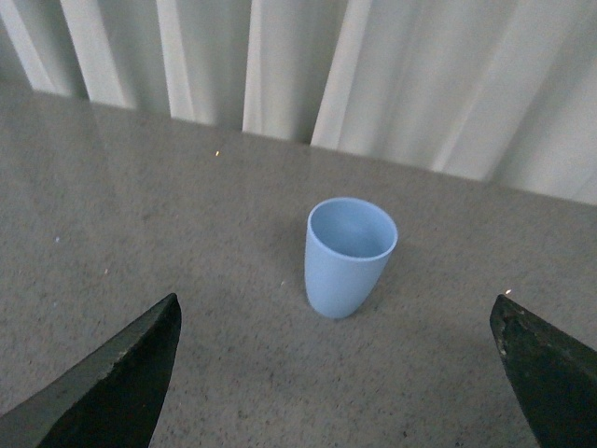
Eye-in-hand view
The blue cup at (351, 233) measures 7.0 cm across.
